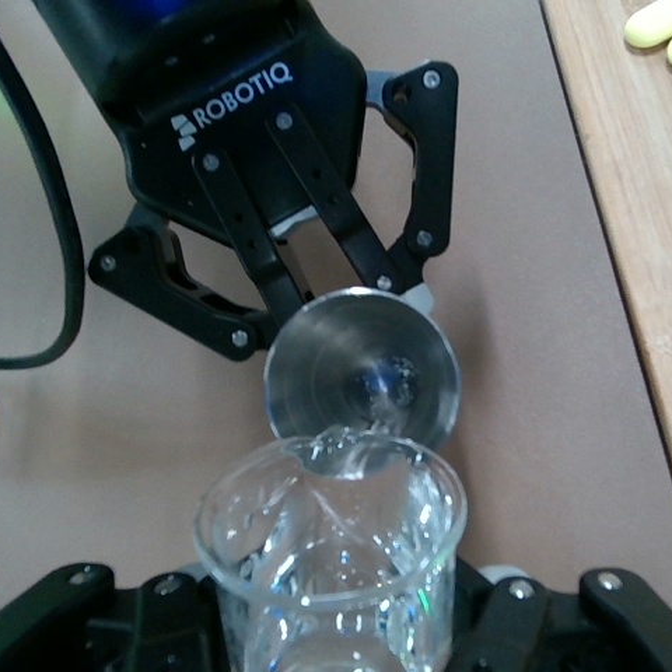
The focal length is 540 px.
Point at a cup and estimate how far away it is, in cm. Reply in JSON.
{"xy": [328, 535], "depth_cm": 13.3}
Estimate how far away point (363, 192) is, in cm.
33.1
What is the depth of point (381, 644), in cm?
10.5
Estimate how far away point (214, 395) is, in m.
0.33
